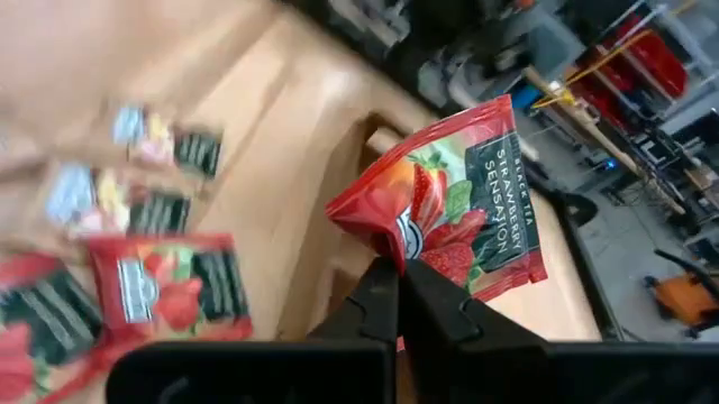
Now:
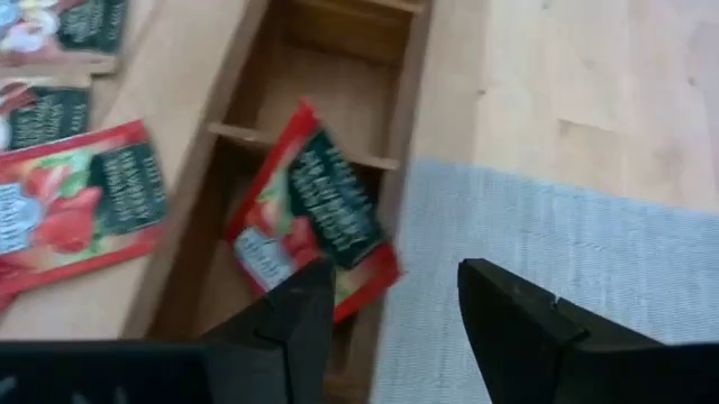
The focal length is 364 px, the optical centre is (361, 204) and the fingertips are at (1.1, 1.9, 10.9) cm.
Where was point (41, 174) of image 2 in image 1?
[155, 260]
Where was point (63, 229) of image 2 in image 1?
[178, 309]
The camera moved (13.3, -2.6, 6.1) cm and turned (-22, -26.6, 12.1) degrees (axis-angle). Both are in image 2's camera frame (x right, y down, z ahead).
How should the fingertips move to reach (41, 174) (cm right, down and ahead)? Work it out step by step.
Same point in image 1: (155, 260)
Lens distortion: small
Without the rotation = (155, 260) rotated by (22, 26.6, -12.1) degrees = (343, 139)
Parallax in x = 343 − 41 = 302 px
Pixels from centre = 343 − 361 = -18 px
Depth = (focal length × move right − pixels from centre × move ahead) ÷ parallax = (364 × 13.3 − (-18) × 6.1) ÷ 302 = (4841.2 − (-109.8)) ÷ 302 = 4951 ÷ 302 = 16.4 cm
Right of the camera ≈ -14.6 cm
Down from the camera ≈ -1.4 cm
From the fingertips = (right, down, depth) − fingertips = (-14.6, -1.4, 16.4) − (1.1, 1.9, 10.9) = (-15.7, -3.3, 5.5) cm
Between the fingers? no
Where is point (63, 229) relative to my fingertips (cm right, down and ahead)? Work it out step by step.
Same point in image 1: (178, 309)
Lens distortion: small
Without the rotation = (178, 309) rotated by (22, 26.6, -12.1) degrees = (372, 176)
Parallax in x = 372 − 63 = 309 px
Pixels from centre = 372 − 361 = 11 px
Depth = (focal length × move right − pixels from centre × move ahead) ÷ parallax = (364 × 13.3 − 11 × 6.1) ÷ 309 = (4841.2 − 67.1) ÷ 309 = 4774.1 ÷ 309 = 15.5 cm
Right of the camera ≈ -12.9 cm
Down from the camera ≈ 1.1 cm
From the fingertips = (right, down, depth) − fingertips = (-12.9, 1.1, 15.5) − (1.1, 1.9, 10.9) = (-14.0, -0.8, 4.6) cm
Between the fingers? no
